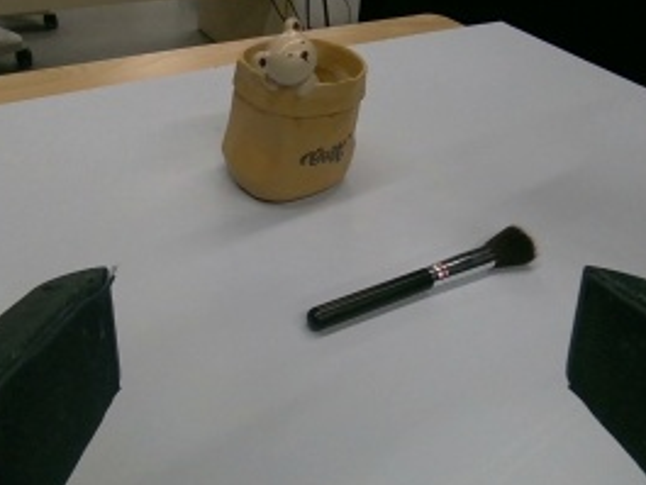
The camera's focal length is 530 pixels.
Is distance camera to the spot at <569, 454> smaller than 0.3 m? yes
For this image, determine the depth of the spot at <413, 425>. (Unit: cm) That's 22.7 cm.
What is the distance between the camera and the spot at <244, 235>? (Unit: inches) Its depth is about 12.0 in.
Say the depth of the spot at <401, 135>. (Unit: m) The spot at <401, 135> sits about 0.421 m away.
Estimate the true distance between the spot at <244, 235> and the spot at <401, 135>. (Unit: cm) 17.6 cm
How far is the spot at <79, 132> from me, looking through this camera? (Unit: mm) It's 364 mm away.
